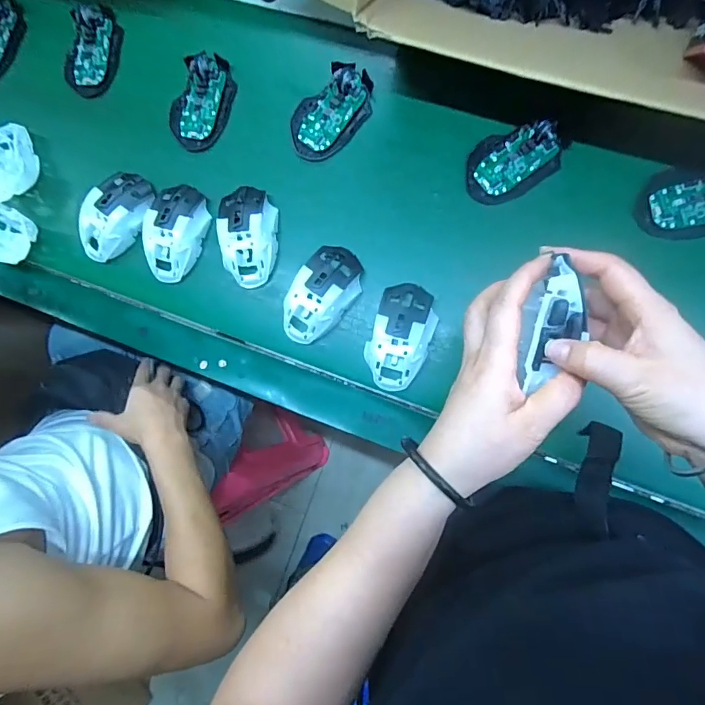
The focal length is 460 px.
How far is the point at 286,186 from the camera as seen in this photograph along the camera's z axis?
0.552m

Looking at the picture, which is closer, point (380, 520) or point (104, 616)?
point (380, 520)

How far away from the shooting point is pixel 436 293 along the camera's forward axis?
520 millimetres

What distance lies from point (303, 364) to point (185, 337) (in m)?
0.148

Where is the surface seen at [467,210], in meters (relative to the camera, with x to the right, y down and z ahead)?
(0.130, -0.160, 0.519)

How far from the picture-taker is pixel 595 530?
1.064ft

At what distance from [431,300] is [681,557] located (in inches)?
12.21

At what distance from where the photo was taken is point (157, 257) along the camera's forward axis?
548mm

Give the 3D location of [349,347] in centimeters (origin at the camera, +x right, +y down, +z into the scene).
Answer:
(-0.3, -0.6, 53.1)

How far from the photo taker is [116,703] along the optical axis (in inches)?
46.01

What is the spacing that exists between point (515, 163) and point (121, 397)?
58.3 cm

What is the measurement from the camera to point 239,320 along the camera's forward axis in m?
0.557

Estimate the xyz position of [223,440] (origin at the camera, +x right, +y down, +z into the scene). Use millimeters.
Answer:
(-209, 143, 750)

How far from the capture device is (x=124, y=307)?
0.576 m

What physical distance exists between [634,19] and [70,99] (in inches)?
26.54

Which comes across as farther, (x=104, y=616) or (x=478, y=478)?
(x=104, y=616)

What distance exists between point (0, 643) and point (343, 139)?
0.578m

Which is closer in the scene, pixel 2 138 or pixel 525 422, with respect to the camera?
pixel 525 422

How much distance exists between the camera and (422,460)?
279mm

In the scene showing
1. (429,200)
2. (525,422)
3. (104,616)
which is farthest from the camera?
(429,200)

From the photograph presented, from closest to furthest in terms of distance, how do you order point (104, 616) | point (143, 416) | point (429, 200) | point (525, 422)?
point (525, 422) → point (104, 616) → point (429, 200) → point (143, 416)

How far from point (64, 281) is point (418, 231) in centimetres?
45.3

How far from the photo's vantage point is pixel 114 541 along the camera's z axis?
548 millimetres
